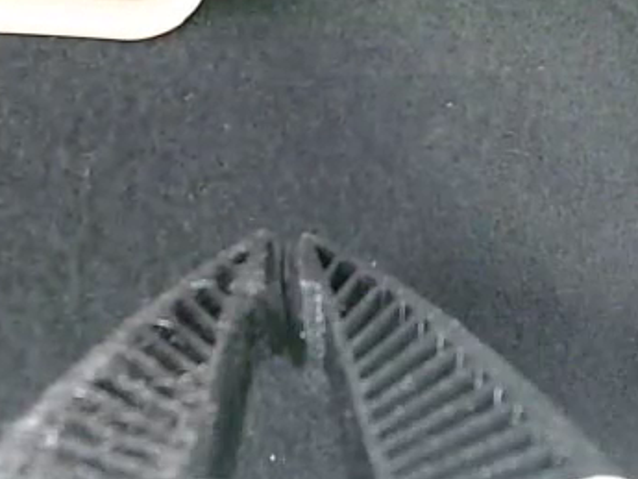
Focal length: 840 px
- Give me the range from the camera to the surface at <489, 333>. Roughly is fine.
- Around 18 cm
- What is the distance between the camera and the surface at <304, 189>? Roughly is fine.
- Around 18 cm
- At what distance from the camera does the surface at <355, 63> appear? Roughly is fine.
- Around 18 cm
